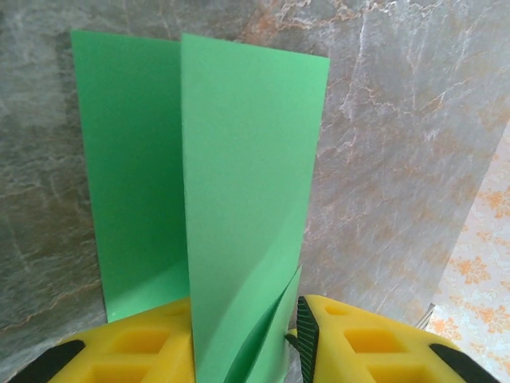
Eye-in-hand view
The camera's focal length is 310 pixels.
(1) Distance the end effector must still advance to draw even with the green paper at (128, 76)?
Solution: That'd be 10 millimetres.
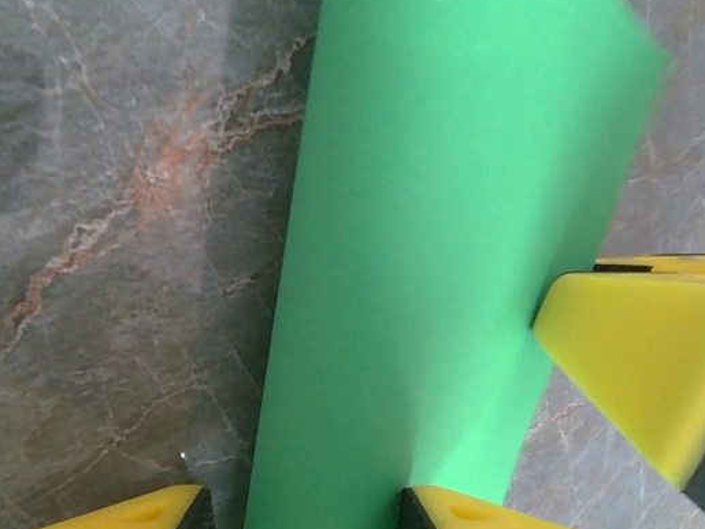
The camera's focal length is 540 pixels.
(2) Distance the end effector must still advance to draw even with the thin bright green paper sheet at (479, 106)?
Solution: That'd be 12 millimetres.
